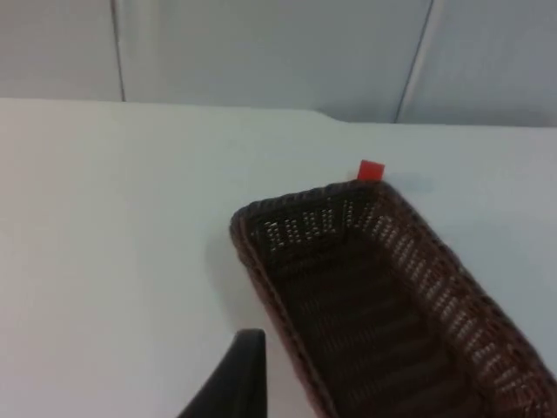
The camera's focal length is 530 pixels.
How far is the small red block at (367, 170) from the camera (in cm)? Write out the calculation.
True size ≈ 2.8 cm
Endpoints: (359, 169), (382, 173)
Size in pixels = √((382 − 359)² + (173 − 169)²) = 23 px
Depth = focal length × true size / size in pixels = 530 × 2.8 / 23 = 64.5 cm
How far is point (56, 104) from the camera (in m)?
0.722
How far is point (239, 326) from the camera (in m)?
0.502
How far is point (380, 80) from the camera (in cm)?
76.1
